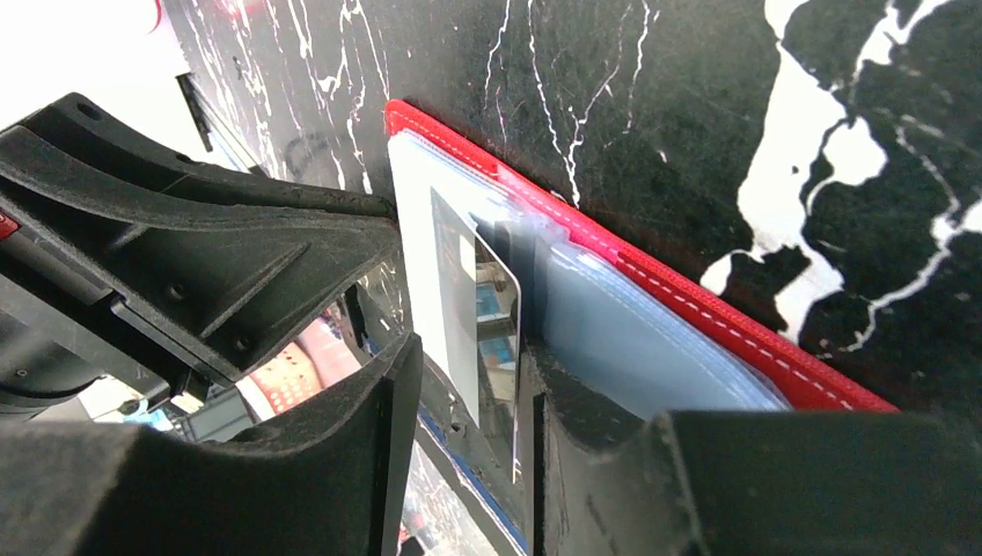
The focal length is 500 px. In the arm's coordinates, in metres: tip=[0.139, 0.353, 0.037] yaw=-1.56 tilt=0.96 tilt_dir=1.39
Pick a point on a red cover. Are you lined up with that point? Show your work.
Red cover: at (816, 388)
Where the gripper would land if lowered straight down: (478, 335)
Gap right in the image ~ 0.077 m
Gap up in the image ~ 0.042 m, after correcting for the viewing angle (in raw pixels, the point is below the landing spot)
Image right, in the arm's axes = (cos(yaw), sin(yaw)) = (cos(-1.56), sin(-1.56)) = (0.011, -1.000)
Image up, in the arm's axes = (-sin(yaw), cos(yaw)) = (1.000, 0.011)
Move = gap right * image right + gap up * image up = 0.077 * (0.011, -1.000) + 0.042 * (1.000, 0.011) = (0.043, -0.077) m
New position = tip + move = (0.139, 0.353) + (0.043, -0.077) = (0.182, 0.276) m
Length of the move = sqrt(0.043**2 + (-0.077)**2) = 0.088 m
Lined up (within 0.02 m)? 0.088 >= 0.02, so no
